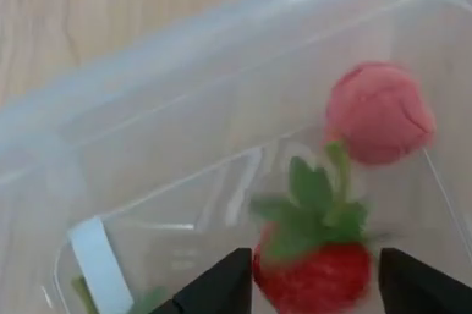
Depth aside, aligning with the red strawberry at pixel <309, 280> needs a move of 0.003 metres to the left and 0.002 metres down.
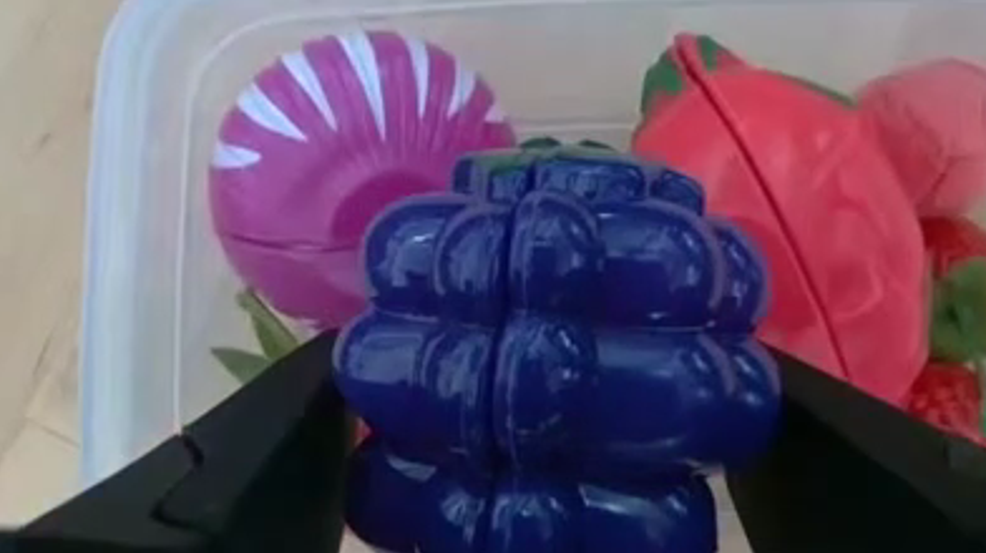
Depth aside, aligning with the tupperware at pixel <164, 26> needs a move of 0.059 metres to the left and 0.042 metres up.
